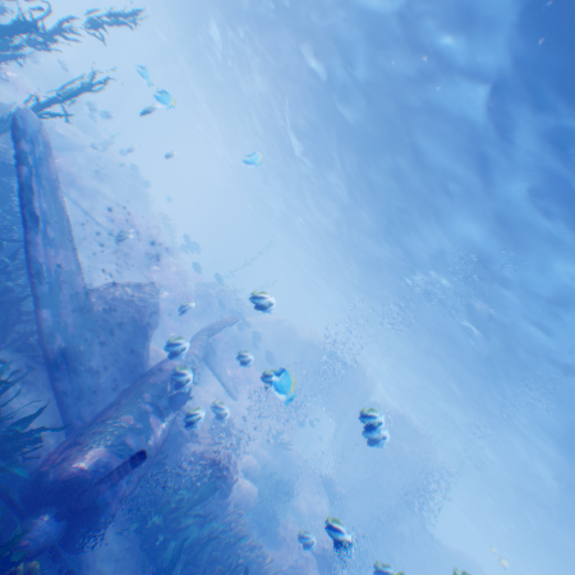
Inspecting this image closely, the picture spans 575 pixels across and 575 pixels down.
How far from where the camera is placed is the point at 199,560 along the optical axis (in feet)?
29.7

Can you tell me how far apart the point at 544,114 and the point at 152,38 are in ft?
173

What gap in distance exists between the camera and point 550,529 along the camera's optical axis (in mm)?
27324

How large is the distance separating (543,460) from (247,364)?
20681 mm

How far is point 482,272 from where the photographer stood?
1621 centimetres

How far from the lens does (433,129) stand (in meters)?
13.6

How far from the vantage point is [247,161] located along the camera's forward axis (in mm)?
9316

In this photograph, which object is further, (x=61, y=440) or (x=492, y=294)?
(x=492, y=294)

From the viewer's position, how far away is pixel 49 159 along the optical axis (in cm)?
883

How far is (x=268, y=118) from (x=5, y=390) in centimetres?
2571

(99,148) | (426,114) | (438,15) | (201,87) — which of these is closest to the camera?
(438,15)

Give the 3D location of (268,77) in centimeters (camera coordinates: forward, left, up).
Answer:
(2423, 102, 1276)

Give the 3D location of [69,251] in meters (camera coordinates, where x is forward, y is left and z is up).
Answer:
(9.30, 4.62, 0.82)

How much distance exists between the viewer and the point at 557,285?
1271 centimetres

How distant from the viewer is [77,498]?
6.15 m

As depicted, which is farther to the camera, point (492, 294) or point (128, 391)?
point (492, 294)

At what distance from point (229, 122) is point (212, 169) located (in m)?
31.9

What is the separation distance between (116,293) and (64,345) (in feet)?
9.48

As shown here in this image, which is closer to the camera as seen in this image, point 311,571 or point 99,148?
point 311,571

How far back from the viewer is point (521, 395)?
19468mm

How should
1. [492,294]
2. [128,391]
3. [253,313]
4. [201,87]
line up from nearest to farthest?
[128,391], [492,294], [253,313], [201,87]

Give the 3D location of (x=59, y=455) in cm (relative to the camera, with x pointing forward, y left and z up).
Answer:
(676, 340, -252)

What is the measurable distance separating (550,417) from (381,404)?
45.9 feet
